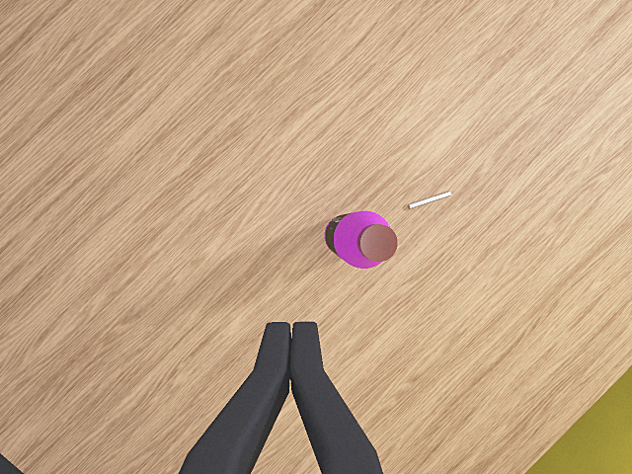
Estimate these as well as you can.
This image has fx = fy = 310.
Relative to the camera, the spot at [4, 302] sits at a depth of 38.4cm.
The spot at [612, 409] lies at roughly 49.1cm from the camera.
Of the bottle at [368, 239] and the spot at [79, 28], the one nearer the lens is the bottle at [368, 239].
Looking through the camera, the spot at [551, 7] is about 41.5cm away.
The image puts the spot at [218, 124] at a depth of 39.2cm.
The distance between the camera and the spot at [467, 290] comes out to 42.4cm.
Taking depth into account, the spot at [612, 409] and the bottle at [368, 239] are 57.2cm apart.
